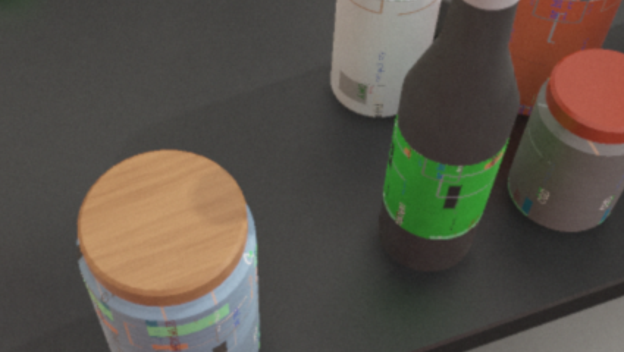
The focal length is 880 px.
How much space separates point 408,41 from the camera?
56.8 cm

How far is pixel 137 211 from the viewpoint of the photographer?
413 mm

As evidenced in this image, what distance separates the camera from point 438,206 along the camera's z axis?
502 millimetres

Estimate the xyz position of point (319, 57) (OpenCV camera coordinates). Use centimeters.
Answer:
(0.5, -8.9, 66.4)

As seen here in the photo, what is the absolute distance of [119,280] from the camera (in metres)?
0.392

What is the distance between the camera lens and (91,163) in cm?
60.2

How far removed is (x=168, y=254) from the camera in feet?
1.315

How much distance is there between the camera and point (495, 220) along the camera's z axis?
0.588m

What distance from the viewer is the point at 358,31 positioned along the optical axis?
0.565 m

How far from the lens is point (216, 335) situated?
43.5cm
